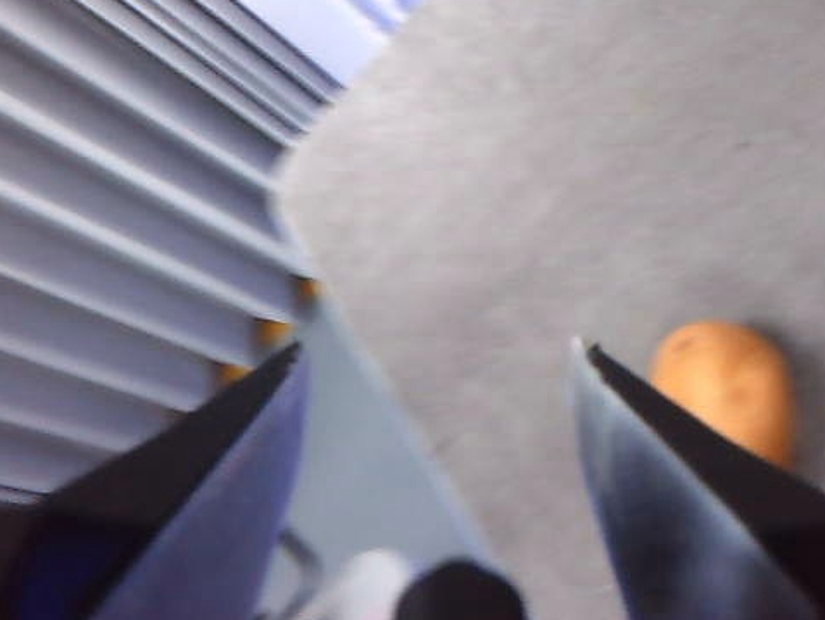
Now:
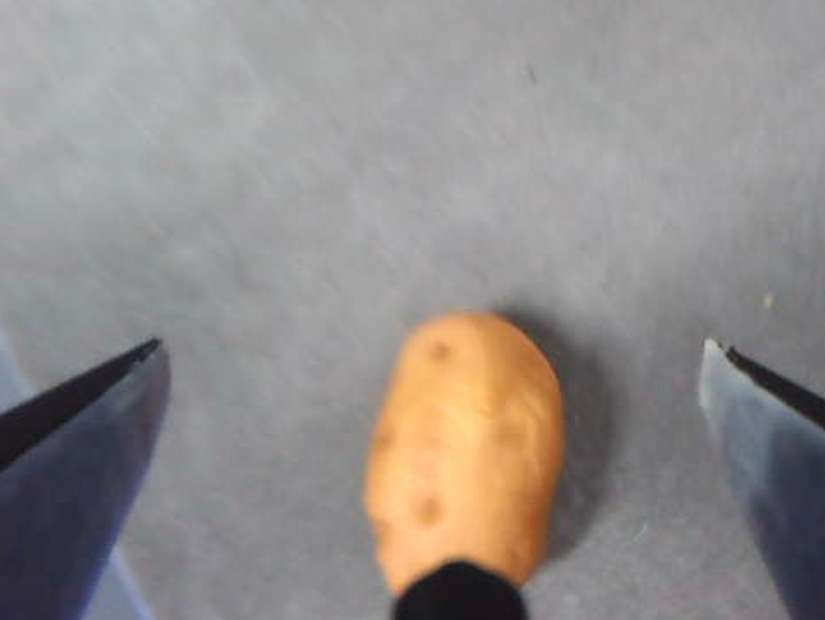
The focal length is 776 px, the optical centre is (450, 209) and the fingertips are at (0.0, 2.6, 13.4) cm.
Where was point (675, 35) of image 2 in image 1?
out of view
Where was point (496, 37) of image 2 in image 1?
[711, 122]
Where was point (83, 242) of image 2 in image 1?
[432, 315]
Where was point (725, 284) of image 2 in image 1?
out of view
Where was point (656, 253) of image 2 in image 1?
out of view
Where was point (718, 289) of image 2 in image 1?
out of view
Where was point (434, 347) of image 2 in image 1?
[677, 344]
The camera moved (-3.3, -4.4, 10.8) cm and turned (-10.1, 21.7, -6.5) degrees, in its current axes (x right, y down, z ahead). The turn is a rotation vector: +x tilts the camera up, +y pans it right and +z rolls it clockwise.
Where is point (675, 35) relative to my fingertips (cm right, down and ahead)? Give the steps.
Same point in image 1: out of view, so can't triangulate
Estimated depth ≈ 30.7 cm
Right of the camera = (x − centre x) × depth / focal length = (675 − 450) × 30.7 / 776 = 8.9 cm
Down from the camera = (y − centre y) × depth / focal length = (35 − 209) × 30.7 / 776 = -6.9 cm
From the fingertips = (right, down, depth) − fingertips = (8.9, -6.9, 30.7) − (0.0, 2.6, 13.4) = (8.9, -9.5, 17.3) cm
Between the fingers? no
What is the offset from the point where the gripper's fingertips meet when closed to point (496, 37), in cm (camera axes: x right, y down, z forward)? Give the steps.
Same point in image 1: (711, 122)
Lens distortion: small
Without the rotation = (711, 122) rotated by (10.1, -21.7, 6.5) degrees = (427, 0)
Disparity in x = 427 − 496 = -69 px
Pixels from centre = 427 − 450 = -23 px
Depth = (focal length × move right − pixels from centre × move ahead) / disparity = (776 × (-3.3) − (-23) × 10.8) / (-69) = (-2560.8 − (-248.4)) / (-69) = -2312.4 / (-69) = 33.5 cm
Right of the camera = (x − centre x) × depth / focal length = (496 − 450) × 33.5 / 776 = 2.0 cm
Down from the camera = (y − centre y) × depth / focal length = (37 − 209) × 33.5 / 776 = -7.4 cm
From the fingertips = (right, down, depth) − fingertips = (2.0, -7.4, 33.5) − (0.0, 2.6, 13.4) = (2.0, -10.0, 20.1) cm
Between the fingers? no
